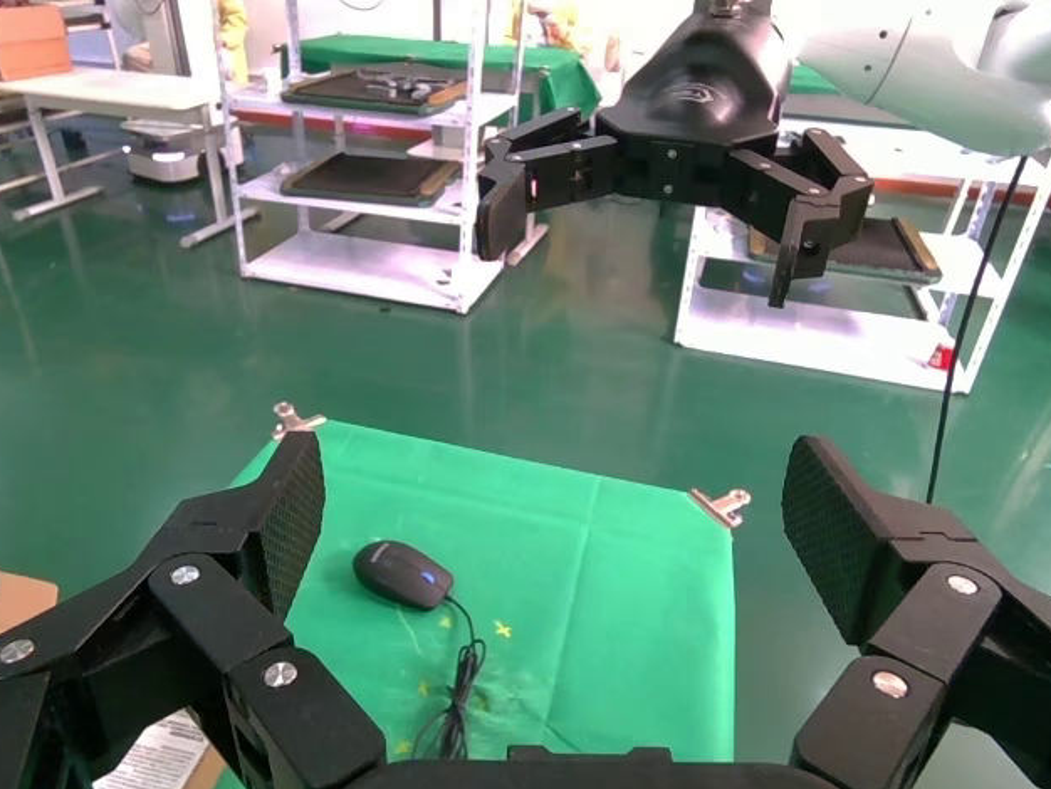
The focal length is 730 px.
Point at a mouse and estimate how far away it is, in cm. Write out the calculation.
Position in the image: (395, 569)
Opposite edges: (389, 598), (414, 549)
Apparent size = √((414 - 389)² + (598 - 549)²) = 55 px
Physical size ≈ 5.0 cm
Depth = focal length × physical size / apparent size = 730 × 5.0 / 55 = 66.4 cm
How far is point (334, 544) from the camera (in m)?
0.747
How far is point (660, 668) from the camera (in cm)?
64.6
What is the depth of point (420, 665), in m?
0.635
